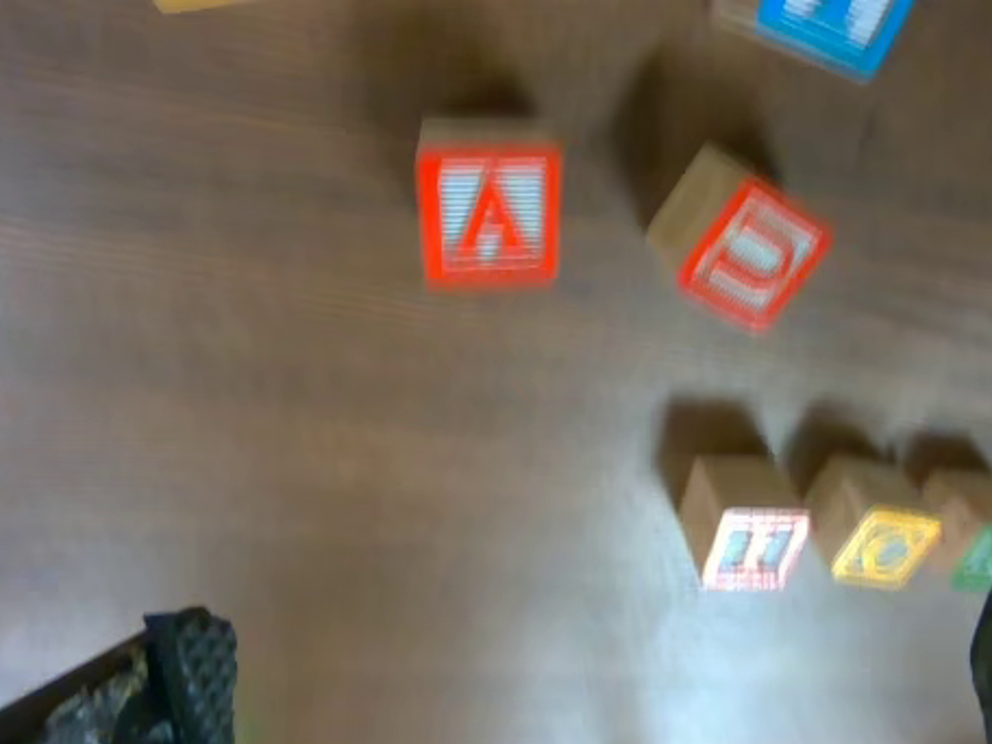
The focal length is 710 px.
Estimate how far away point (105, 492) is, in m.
0.21
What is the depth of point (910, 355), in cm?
23.0
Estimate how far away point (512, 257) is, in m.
0.16
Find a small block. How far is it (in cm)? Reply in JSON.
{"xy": [486, 159], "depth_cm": 14.7}
